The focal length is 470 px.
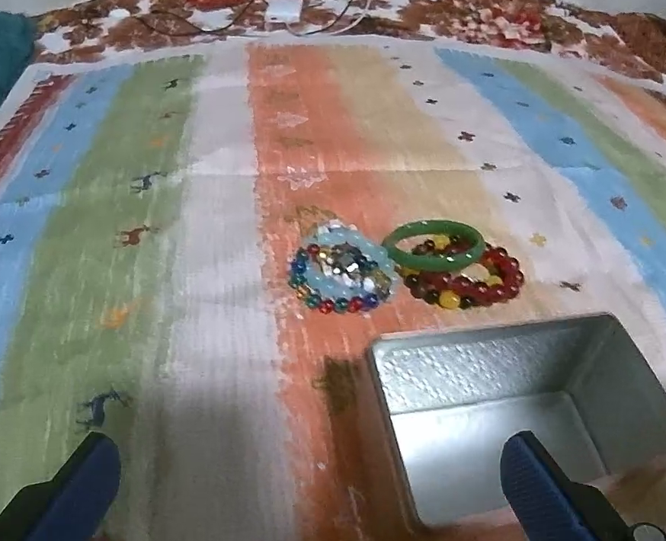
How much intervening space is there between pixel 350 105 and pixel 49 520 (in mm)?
546

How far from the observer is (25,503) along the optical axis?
0.215 ft

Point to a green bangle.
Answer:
(433, 245)

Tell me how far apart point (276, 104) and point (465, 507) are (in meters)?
0.478

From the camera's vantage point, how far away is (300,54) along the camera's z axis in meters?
0.672

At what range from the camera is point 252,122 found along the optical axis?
50.1cm

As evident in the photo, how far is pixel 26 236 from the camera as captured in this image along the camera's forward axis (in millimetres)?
344

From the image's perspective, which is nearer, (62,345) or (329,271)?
(62,345)

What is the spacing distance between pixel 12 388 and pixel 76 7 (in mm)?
990

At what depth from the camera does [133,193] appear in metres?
0.392

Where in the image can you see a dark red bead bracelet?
[471, 283]

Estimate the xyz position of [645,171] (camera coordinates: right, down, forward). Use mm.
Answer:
(407, -137, 503)

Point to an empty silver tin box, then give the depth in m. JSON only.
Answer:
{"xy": [524, 415], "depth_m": 0.246}

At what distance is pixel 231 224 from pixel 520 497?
31.0cm

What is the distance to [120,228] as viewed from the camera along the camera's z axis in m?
0.353

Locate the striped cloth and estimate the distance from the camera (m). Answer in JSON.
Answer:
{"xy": [75, 263], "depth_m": 0.322}

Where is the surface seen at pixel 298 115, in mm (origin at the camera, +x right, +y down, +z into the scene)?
(-38, -178, 516)

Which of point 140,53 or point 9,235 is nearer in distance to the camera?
point 9,235

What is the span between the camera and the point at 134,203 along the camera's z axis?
380 mm

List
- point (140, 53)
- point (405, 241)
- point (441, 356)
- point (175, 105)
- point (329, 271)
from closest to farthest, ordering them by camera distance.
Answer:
1. point (441, 356)
2. point (329, 271)
3. point (405, 241)
4. point (175, 105)
5. point (140, 53)

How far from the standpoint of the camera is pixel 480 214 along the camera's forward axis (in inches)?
15.53
